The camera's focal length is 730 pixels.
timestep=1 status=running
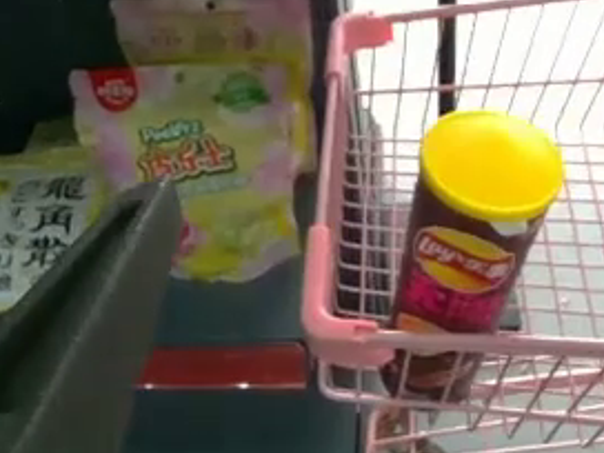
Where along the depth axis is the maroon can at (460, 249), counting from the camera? 34.2 cm
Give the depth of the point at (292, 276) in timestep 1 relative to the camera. 67.0 cm
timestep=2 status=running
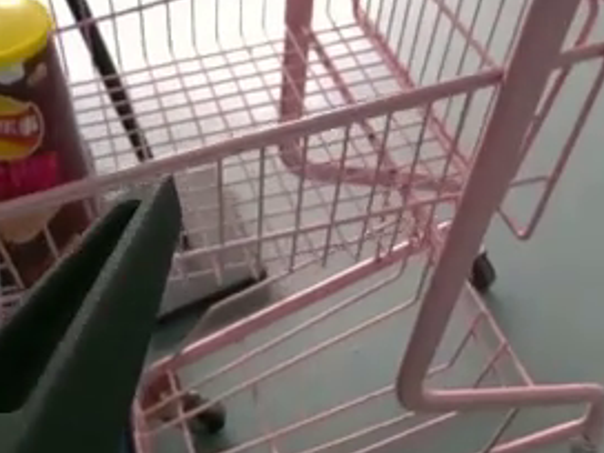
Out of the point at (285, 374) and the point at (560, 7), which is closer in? The point at (560, 7)
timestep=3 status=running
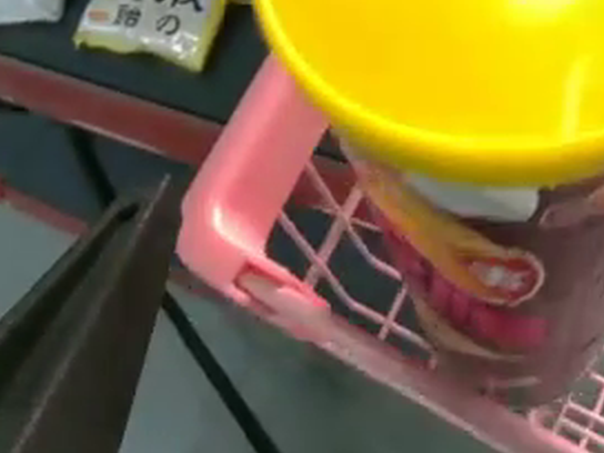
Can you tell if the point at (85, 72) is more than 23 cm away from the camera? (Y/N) Y
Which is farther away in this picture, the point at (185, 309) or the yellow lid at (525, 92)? The point at (185, 309)
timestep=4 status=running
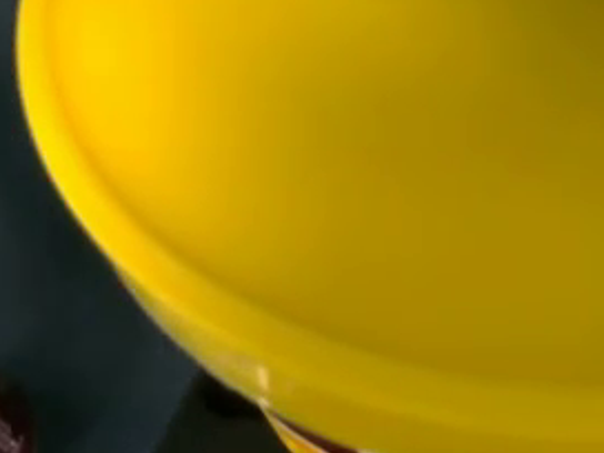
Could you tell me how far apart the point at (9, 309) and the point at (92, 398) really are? 6.0 cm
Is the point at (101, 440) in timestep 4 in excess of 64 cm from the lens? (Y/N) N
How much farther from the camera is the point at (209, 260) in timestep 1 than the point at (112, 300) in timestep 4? 33.2 cm
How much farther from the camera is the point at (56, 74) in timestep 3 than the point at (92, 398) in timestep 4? 29.9 cm
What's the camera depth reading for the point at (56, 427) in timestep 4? 29.7 cm
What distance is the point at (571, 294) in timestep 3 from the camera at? 11.1 cm
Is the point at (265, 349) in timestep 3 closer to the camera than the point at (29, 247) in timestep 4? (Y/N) N
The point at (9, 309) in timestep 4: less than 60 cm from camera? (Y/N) Y
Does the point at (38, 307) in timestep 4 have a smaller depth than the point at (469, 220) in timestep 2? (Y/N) Y
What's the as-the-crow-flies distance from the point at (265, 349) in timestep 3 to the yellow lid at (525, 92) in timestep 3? 90.7 cm
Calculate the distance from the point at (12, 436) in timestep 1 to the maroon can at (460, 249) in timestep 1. 29.0 cm
